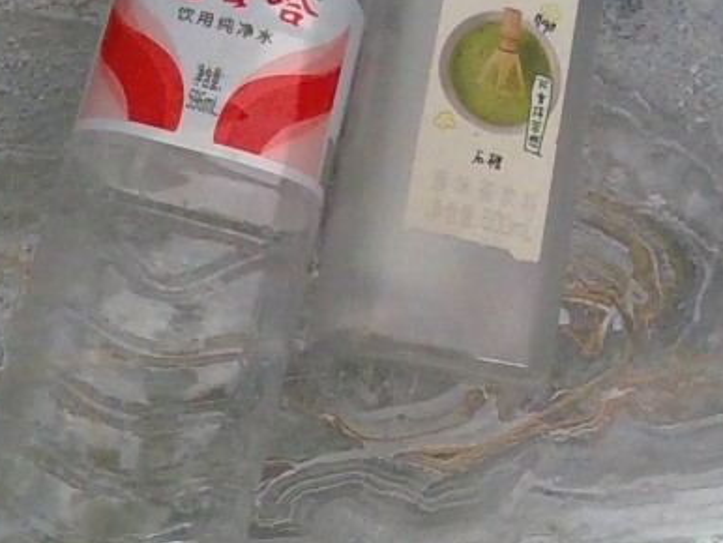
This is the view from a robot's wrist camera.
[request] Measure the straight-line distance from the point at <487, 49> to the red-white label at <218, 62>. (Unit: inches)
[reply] 2.5 in.
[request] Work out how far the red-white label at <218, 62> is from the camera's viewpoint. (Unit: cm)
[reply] 15.8 cm.
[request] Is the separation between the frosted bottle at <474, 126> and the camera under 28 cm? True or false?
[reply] True.
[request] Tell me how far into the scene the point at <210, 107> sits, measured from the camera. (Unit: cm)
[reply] 15.7 cm.
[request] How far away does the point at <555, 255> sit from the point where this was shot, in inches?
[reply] 6.8 in.
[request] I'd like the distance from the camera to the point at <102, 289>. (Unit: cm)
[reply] 15.7 cm.
